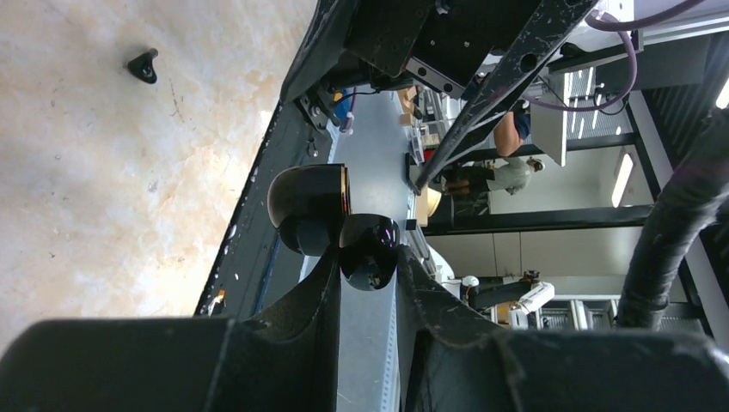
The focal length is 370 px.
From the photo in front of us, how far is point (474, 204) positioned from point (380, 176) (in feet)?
13.014

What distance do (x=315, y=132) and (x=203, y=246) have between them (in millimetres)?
233

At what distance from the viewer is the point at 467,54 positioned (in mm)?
226

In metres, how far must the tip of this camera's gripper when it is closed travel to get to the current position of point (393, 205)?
0.646

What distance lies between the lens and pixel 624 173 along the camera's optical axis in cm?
420.0

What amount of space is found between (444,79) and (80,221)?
0.231m

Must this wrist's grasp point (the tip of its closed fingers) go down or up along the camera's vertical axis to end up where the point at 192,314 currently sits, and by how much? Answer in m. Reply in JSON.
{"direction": "down", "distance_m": 0.063}

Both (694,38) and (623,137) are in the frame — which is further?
(623,137)

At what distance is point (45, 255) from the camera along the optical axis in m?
0.190

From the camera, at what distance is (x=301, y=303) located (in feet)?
0.293

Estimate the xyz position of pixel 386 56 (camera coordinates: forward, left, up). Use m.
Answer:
(0.234, -0.010, 0.095)

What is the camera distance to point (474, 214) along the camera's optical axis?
4475mm

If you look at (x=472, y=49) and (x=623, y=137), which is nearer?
(x=472, y=49)

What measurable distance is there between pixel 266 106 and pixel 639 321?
19.58 inches

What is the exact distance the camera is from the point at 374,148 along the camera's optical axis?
27.68 inches

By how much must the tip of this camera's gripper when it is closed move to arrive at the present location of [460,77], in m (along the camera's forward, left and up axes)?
(0.086, -0.057, 0.101)

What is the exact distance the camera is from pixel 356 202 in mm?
599

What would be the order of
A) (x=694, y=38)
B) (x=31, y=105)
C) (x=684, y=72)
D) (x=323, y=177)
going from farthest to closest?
1. (x=684, y=72)
2. (x=694, y=38)
3. (x=31, y=105)
4. (x=323, y=177)

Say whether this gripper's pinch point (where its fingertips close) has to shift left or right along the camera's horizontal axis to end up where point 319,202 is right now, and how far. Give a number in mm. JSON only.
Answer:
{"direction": "left", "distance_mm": 18}

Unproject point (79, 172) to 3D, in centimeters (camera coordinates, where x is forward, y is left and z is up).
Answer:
(20.8, 16.5, 1.9)

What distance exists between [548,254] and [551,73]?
423.9cm

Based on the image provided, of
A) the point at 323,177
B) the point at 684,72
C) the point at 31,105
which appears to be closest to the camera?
the point at 323,177

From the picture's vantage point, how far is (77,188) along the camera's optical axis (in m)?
0.207

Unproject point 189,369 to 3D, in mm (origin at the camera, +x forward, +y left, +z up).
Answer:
(31, 15, -14)

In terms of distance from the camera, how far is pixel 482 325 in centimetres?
7.7

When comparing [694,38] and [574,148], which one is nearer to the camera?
[694,38]

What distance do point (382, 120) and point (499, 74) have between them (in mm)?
601
